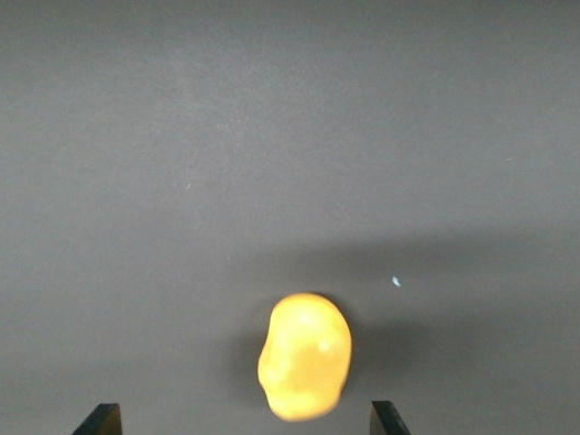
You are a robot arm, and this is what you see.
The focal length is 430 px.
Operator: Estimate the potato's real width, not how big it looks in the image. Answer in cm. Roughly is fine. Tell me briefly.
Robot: Just about 6 cm.
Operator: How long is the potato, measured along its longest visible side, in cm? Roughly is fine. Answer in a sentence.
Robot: I make the potato about 9 cm.
